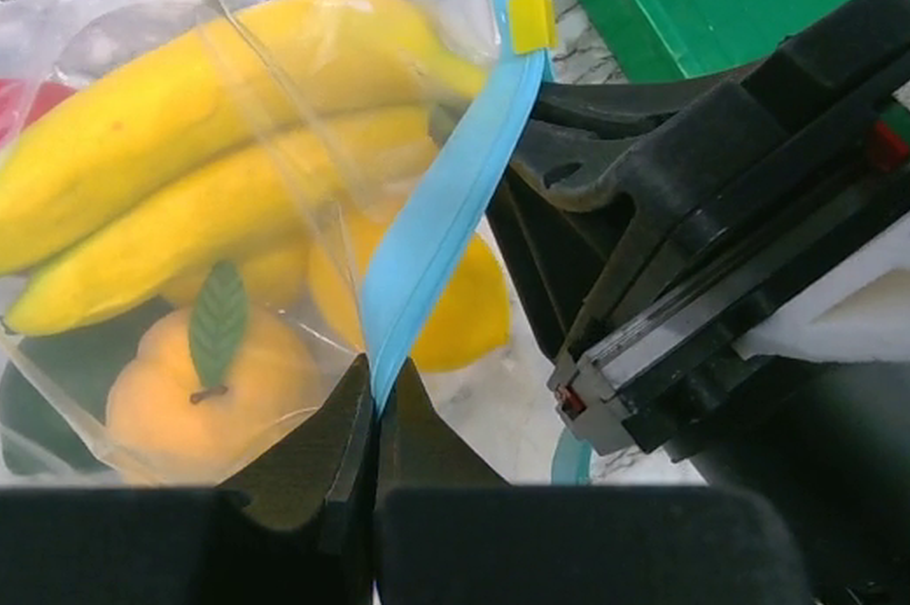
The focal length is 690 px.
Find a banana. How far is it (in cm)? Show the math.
Pixel: (238, 203)
Endpoints: (7, 312), (428, 114)
Size in pixels = √((428 − 7)² + (312 − 114)²) = 465 px
True size ≈ 14.2 cm
Distance = focal length × true size ÷ size in pixels = 690 × 14.2 ÷ 465 = 21.1 cm
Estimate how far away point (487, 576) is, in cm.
3.0
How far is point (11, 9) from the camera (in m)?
0.34
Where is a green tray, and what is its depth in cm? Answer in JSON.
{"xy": [700, 7], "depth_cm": 38.2}
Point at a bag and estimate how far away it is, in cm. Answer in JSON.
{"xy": [195, 194], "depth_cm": 20.1}
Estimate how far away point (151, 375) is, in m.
0.22
